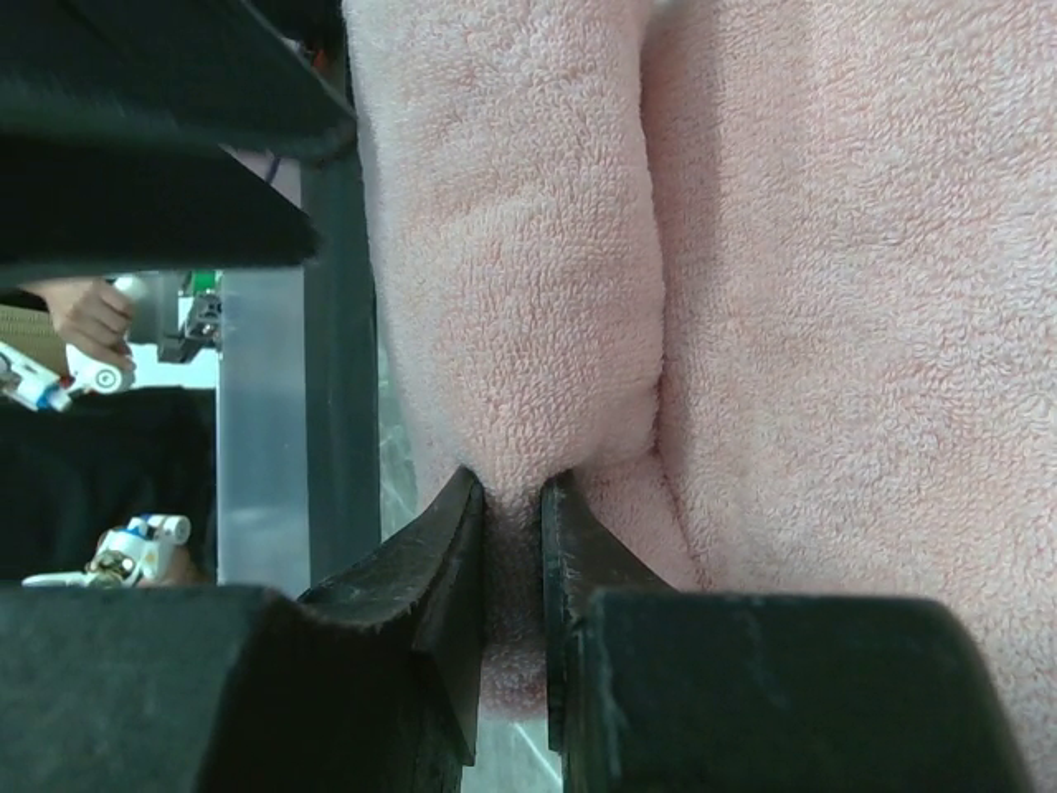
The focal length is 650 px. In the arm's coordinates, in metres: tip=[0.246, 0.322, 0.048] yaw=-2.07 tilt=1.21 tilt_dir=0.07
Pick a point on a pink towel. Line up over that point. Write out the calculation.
Pink towel: pixel (717, 256)
Going straight down, the gripper lands at: (633, 466)
Error right in the picture ≈ 0.030 m
Error up in the picture ≈ 0.049 m
Picture right, in the arm's axes = (cos(yaw), sin(yaw)) = (cos(-2.07), sin(-2.07)) = (-0.479, -0.878)
Picture up, in the arm's axes = (-sin(yaw), cos(yaw)) = (0.878, -0.479)
Move = error right × picture right + error up × picture up = 0.030 × (-0.479, -0.878) + 0.049 × (0.878, -0.479) = (0.029, -0.050) m
Goal = tip + move = (0.246, 0.322) + (0.029, -0.050) = (0.275, 0.272) m
Distance to move = √(0.029² + (-0.050)²) = 0.058 m
Lined up before the move (within 0.02 m)? 0.058 ≥ 0.02, so no
